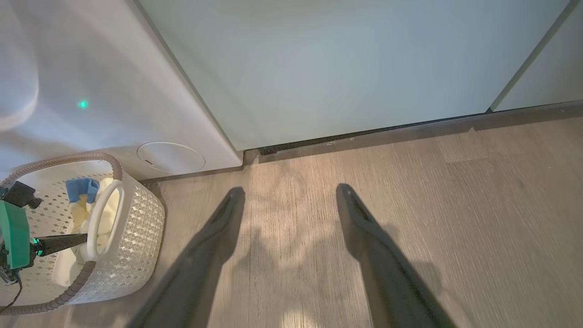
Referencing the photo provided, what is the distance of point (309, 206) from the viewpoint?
16.08 inches

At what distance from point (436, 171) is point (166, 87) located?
45.4 centimetres

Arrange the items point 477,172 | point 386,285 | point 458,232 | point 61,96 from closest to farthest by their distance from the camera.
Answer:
1. point 386,285
2. point 61,96
3. point 458,232
4. point 477,172

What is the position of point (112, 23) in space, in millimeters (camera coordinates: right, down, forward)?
(-162, -128, 188)

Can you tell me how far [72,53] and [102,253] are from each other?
24.2cm

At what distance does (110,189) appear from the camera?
300 mm

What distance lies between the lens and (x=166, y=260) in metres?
0.40

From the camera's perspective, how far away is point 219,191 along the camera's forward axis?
450 millimetres

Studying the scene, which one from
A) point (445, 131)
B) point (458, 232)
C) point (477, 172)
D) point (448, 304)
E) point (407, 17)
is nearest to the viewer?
point (407, 17)

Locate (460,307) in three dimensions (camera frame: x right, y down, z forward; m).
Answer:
(0.242, 0.206, 0.308)

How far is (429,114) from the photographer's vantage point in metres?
0.34

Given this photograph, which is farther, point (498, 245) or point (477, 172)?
point (477, 172)

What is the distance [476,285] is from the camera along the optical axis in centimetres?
31.7

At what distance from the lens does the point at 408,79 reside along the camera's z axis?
27.9cm

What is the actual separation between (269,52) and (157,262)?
1.344ft

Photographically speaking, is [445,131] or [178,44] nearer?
[178,44]

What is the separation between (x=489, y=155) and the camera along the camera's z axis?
16.04 inches

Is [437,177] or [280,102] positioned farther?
[437,177]

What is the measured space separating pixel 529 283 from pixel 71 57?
648 mm

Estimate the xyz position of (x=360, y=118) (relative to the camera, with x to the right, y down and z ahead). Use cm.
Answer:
(10.3, -7.0, 33.9)

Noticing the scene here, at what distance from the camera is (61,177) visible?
39.3 centimetres

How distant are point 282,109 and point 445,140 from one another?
34.2 cm

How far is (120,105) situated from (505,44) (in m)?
0.47
